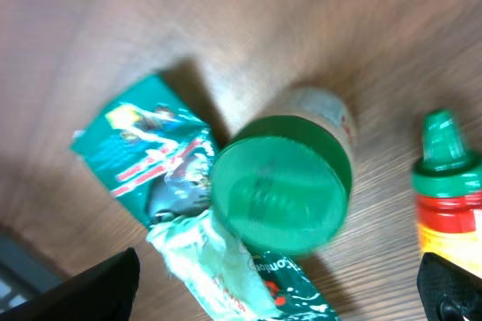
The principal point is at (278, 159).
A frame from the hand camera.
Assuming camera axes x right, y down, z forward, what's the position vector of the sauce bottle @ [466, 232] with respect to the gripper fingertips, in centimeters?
(10.0, 0.4, 5.8)

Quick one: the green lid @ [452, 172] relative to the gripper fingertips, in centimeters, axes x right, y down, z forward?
(9.2, -2.8, 5.7)

